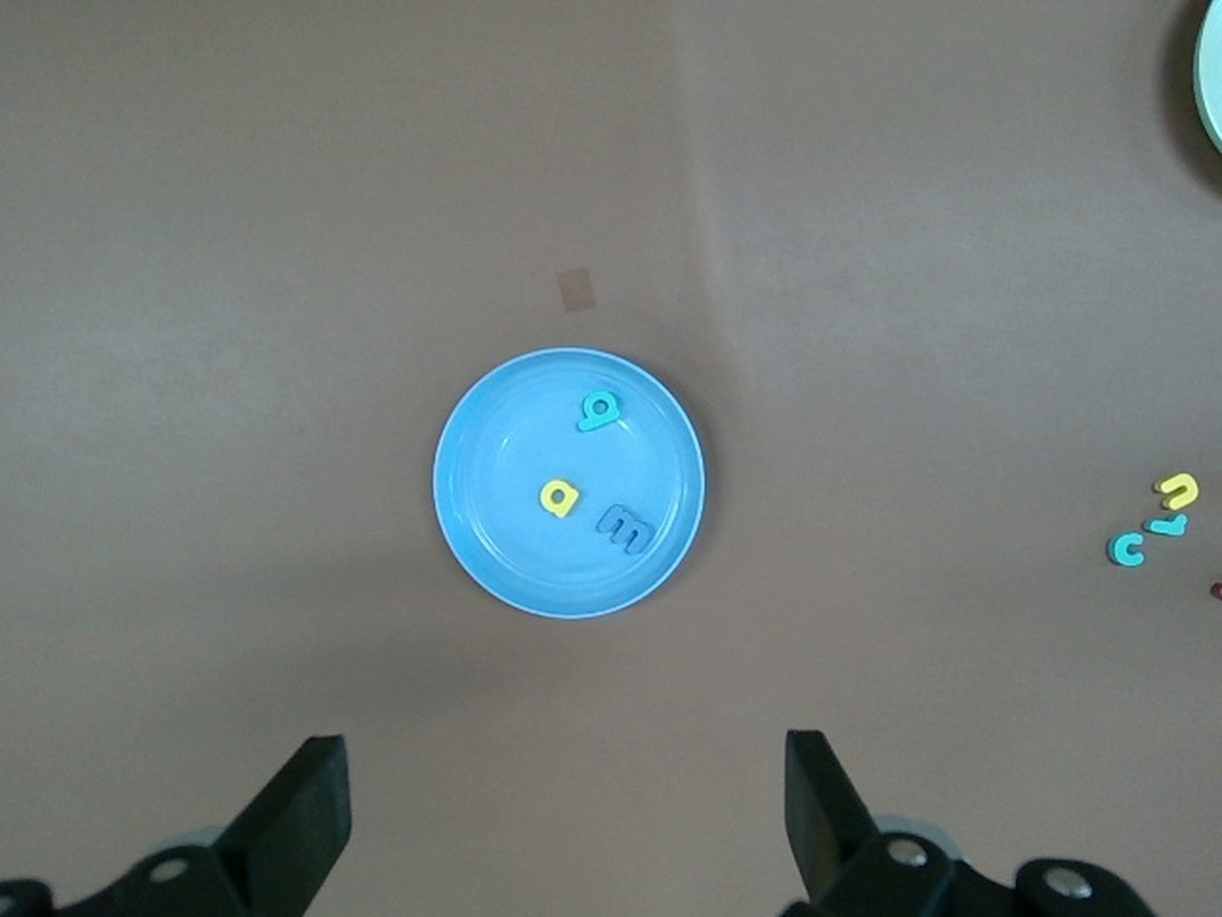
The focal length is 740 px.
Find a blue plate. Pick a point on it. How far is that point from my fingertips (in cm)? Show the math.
Where the fingertips would meet: at (570, 746), depth ≈ 16.4 cm
Blue plate: at (485, 545), depth ≈ 55.7 cm
Forward = object depth - fingertip depth = 55.7 - 16.4 = 39.3 cm
Right of the fingertips ≈ -8.8 cm
Down from the fingertips ≈ -0.3 cm
Distance = √(forward² + right² + down²) = √(39.3² + (-8.8)² + (-0.3)²) = 40.3 cm
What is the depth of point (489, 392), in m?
0.54
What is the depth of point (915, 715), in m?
0.57
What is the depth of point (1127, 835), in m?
0.58
